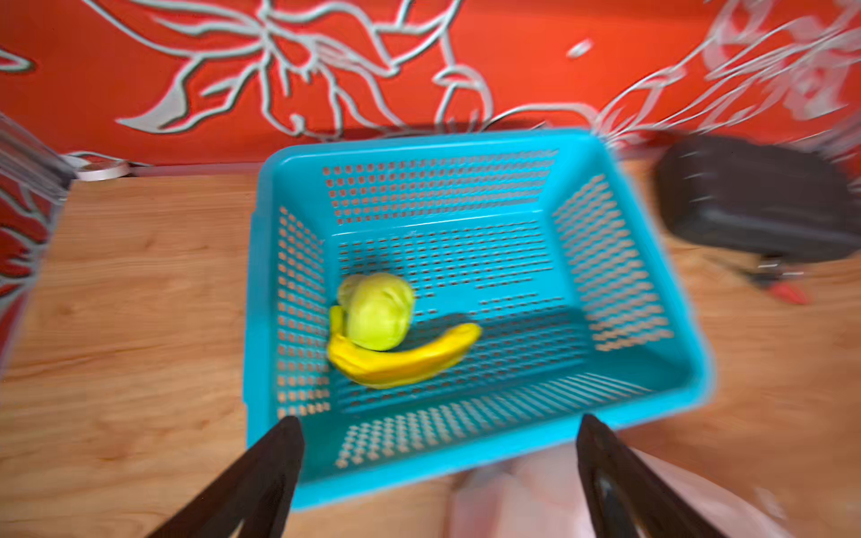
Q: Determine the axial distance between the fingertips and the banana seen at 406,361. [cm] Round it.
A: 16 centimeters.
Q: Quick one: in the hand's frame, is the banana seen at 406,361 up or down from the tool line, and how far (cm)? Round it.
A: The up/down offset of the banana seen at 406,361 from the tool axis, in the gripper's frame, is 12 centimeters down.
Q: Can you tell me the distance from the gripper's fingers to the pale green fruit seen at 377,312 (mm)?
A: Around 183 millimeters to the pale green fruit seen at 377,312.
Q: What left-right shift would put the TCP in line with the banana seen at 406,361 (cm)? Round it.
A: Should be 3 centimeters left.
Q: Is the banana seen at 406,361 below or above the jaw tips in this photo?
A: In the photo, the banana seen at 406,361 is above the jaw tips.
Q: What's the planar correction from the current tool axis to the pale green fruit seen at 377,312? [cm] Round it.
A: The sideways and vertical offset from the gripper's axis to the pale green fruit seen at 377,312 is 5 centimeters left and 7 centimeters down.
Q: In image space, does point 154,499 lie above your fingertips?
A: No.
